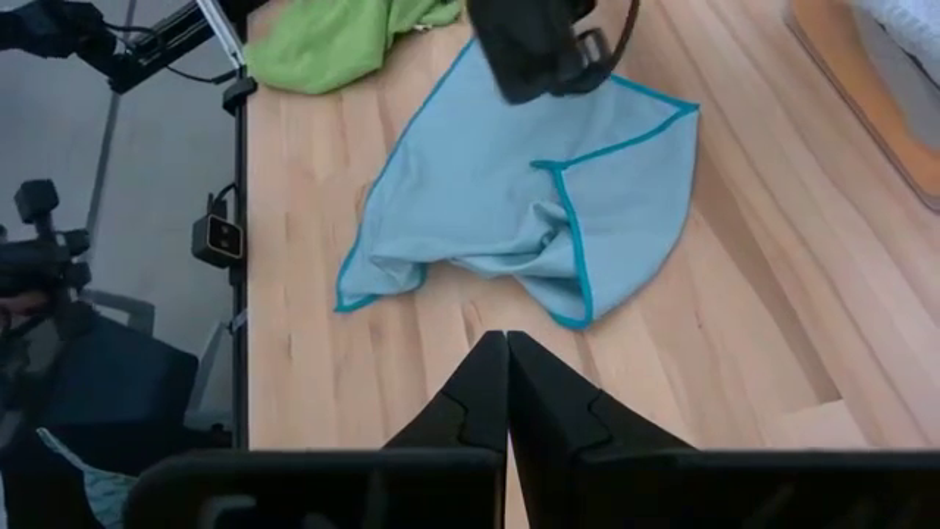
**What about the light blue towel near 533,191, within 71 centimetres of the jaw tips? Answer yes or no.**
yes

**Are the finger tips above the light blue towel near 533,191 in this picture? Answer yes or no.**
no

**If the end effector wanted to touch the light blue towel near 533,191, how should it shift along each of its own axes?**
right 5.1 centimetres; down 3.2 centimetres; forward 32.8 centimetres

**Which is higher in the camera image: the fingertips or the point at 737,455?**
the fingertips

